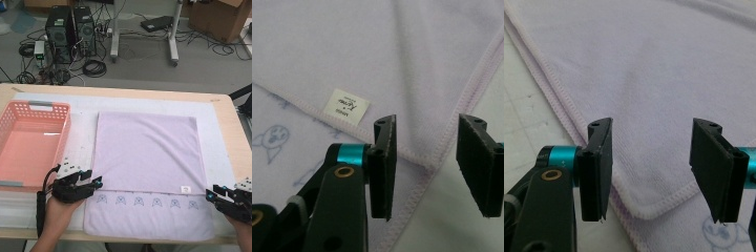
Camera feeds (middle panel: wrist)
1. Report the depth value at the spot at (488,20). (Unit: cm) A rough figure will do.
Roughly 18 centimeters from the viewpoint.
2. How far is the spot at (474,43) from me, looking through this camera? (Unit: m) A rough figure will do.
The spot at (474,43) sits about 0.17 meters away.
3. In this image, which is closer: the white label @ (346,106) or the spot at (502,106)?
The spot at (502,106) is in front.
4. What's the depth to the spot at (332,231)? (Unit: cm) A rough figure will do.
Depth: 5 centimeters.
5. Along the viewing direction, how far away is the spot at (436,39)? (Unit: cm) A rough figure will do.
The spot at (436,39) sits about 19 centimeters away.
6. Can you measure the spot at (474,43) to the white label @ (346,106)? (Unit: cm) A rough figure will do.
It's about 11 centimeters.
